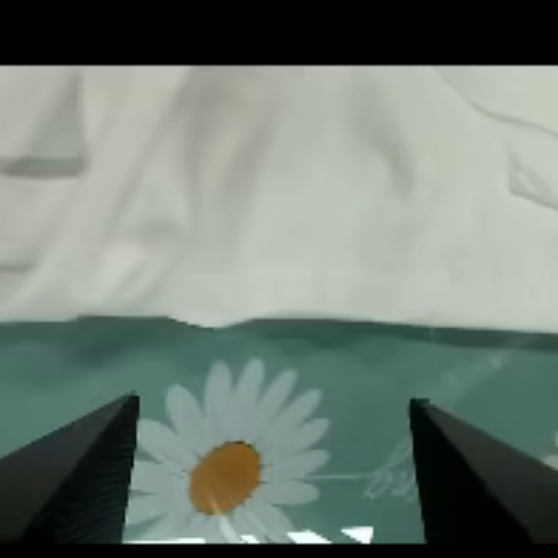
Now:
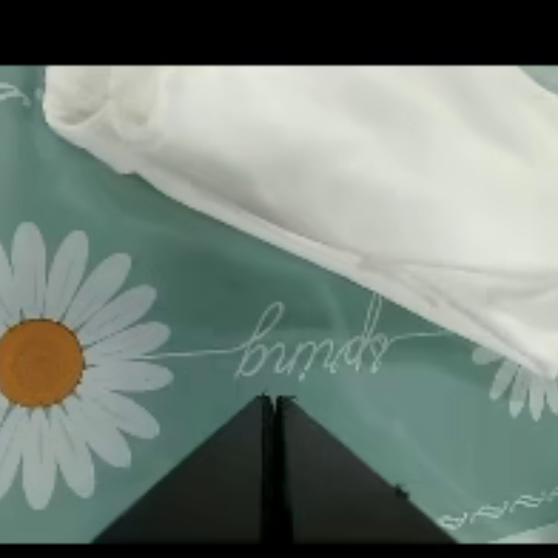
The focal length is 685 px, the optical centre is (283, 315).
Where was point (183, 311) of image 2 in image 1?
[341, 439]
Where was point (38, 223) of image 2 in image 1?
[258, 356]
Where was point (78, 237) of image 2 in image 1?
[283, 371]
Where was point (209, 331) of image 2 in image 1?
[355, 457]
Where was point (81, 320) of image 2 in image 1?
[266, 442]
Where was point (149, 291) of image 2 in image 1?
[322, 421]
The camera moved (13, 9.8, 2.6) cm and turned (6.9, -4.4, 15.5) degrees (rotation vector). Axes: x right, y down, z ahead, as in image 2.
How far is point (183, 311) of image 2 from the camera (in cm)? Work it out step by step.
In image 1: (341, 439)
Lens distortion: small
With the camera's turn undone = (341, 439) rotated by (-6.9, 4.4, -15.5) degrees = (440, 499)
Disparity in x = 440 - 183 = 257 px
Pixels from centre = 440 - 283 = 157 px
Depth = (focal length * move right - pixels from centre * move ahead) / disparity = (685 * 13 - 157 * 2.6) / 257 = (8905 - 408.2) / 257 = 8496.8 / 257 = 33.1 cm
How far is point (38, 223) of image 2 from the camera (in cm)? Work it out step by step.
In image 1: (258, 356)
Lens distortion: small
With the camera's turn undone = (258, 356) rotated by (-6.9, 4.4, -15.5) degrees = (333, 437)
Disparity in x = 333 - 38 = 295 px
Pixels from centre = 333 - 283 = 50 px
Depth = (focal length * move right - pixels from centre * move ahead) / disparity = (685 * 13 - 50 * 2.6) / 295 = (8905 - 130) / 295 = 8775 / 295 = 29.7 cm
